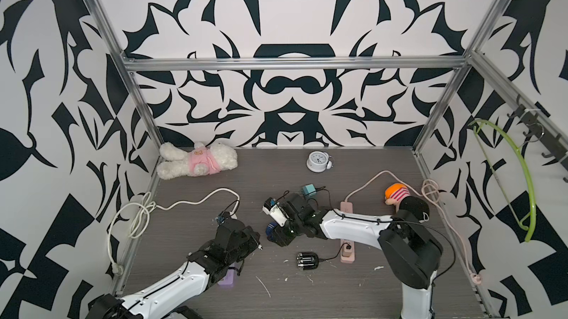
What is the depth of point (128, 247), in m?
0.977
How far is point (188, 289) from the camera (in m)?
0.542
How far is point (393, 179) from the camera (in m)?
1.085
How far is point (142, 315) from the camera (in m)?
0.443
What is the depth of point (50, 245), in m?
0.658
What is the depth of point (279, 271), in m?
0.872
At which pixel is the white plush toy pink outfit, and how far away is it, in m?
(175, 163), 1.033 m
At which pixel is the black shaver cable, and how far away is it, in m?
(348, 246), 0.843 m
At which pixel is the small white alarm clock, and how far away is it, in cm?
(317, 161), 112.6 cm
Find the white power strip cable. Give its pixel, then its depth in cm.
(116, 268), 89.1 cm
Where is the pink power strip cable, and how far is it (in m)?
(430, 188), 1.133 m
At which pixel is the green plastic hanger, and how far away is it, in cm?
(475, 130), 88.8 cm
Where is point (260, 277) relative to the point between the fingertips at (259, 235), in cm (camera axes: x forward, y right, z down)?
-0.5, 0.4, 13.4
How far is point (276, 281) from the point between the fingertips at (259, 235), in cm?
15.6
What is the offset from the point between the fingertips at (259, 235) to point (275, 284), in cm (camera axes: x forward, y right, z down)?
-1.5, 5.2, 15.3
